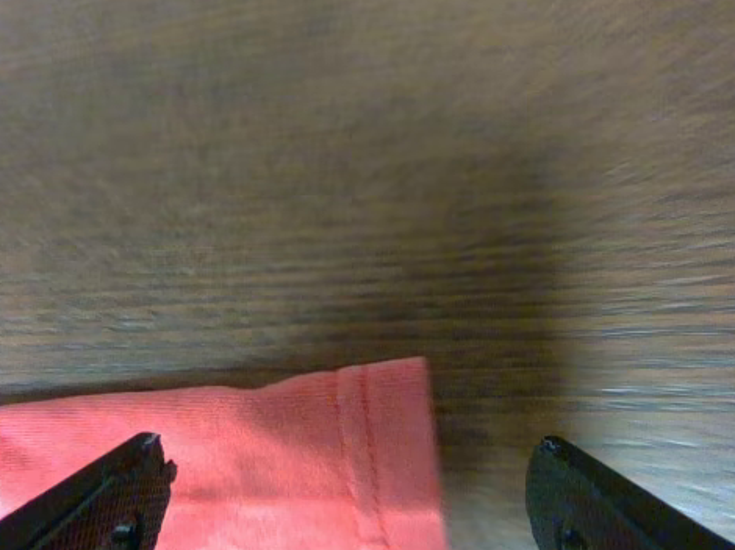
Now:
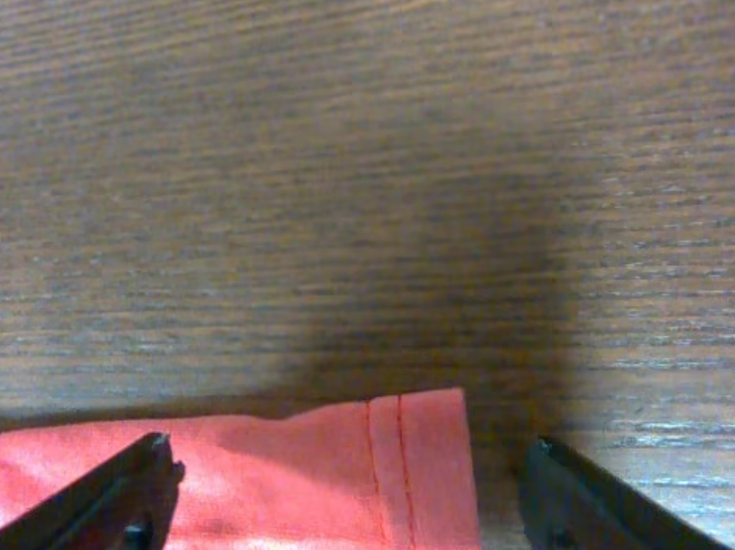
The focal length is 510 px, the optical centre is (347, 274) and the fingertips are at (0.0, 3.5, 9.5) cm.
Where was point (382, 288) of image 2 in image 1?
[352, 265]
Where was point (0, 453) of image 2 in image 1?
out of view
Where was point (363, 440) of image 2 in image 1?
[330, 406]
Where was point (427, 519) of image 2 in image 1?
[389, 478]
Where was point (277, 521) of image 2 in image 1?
[252, 484]
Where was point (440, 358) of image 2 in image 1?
[407, 330]
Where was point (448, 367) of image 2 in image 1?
[414, 338]
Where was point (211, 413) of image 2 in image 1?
[190, 384]
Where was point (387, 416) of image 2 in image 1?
[352, 384]
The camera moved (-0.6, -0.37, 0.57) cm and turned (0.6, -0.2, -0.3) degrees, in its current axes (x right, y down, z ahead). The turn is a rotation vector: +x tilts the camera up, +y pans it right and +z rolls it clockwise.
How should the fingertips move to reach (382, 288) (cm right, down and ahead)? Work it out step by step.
Same point in image 1: (352, 265)
Lens distortion: small
With the camera's turn undone = (352, 265) rotated by (-0.6, 0.2, 0.3) degrees = (354, 270)
Disparity in x = 354 - 382 = -28 px
Pixels from centre = 354 - 347 = 7 px
Depth = (focal length × move right - pixels from centre × move ahead) / disparity = (510 × (-0.6) - 7 × 0.57) / (-28) = (-306 - 3.99) / (-28) = -309.99 / (-28) = 11.1 cm
Right of the camera = (x - centre x) × depth / focal length = (382 - 347) × 11.1 / 510 = 0.8 cm
Down from the camera = (y - centre y) × depth / focal length = (288 - 274) × 11.1 / 510 = 0.3 cm
Offset = (right, down, depth) - fingertips = (0.8, 0.3, 11.1) - (0.0, 3.5, 9.5) = (0.8, -3.2, 1.6) cm
Between the fingers? no
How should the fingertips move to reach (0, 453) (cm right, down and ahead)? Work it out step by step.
Same point in image 1: out of view, so can't triangulate
Depth by eye ≈ 12.2 cm
Right of the camera ≈ -8.4 cm
Down from the camera ≈ 4.4 cm
Offset = (right, down, depth) - fingertips = (-8.4, 4.4, 12.2) - (0.0, 3.5, 9.5) = (-8.4, 0.9, 2.7) cm
Between the fingers? no
